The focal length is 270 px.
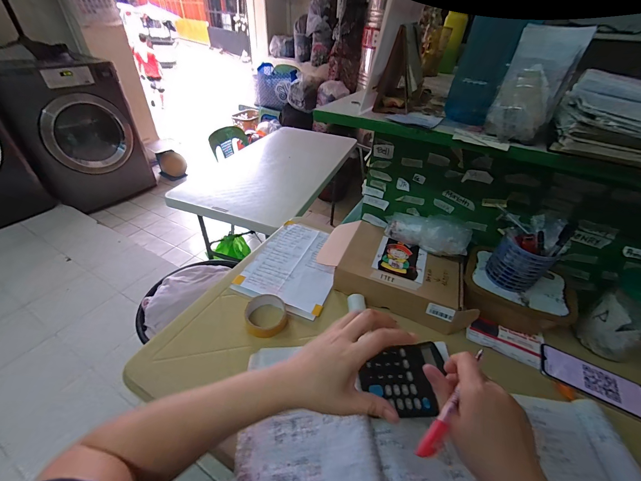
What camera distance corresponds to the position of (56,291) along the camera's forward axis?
141.8 cm

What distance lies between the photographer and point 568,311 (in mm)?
501

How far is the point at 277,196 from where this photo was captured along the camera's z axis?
49.56 inches

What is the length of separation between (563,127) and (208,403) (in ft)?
1.916

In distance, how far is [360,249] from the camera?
64.5 cm

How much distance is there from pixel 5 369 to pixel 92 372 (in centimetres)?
33.0

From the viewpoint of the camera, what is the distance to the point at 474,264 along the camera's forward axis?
1.949 feet

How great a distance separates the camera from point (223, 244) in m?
1.422

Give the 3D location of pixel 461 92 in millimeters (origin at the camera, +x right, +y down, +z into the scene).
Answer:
(254, -266, 487)

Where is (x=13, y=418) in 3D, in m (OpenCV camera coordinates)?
(-1.127, 0.653, 0.994)

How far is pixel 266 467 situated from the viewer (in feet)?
1.222

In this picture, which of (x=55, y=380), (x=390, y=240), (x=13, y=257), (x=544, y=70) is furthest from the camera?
(x=13, y=257)

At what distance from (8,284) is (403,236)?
199.6 cm

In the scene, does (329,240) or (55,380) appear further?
(55,380)

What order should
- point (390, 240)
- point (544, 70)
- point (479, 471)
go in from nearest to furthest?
point (479, 471) → point (544, 70) → point (390, 240)

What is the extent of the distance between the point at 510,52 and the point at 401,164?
0.267 m

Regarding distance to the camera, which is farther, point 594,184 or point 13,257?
point 13,257

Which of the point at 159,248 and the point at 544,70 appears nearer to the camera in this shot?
the point at 544,70

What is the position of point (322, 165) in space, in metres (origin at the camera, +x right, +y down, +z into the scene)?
(0.010, -0.425, 1.539)

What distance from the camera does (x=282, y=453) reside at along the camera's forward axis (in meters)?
0.385

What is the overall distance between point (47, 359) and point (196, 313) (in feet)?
3.795

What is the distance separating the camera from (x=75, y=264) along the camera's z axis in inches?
61.74

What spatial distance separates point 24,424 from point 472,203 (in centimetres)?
164.4
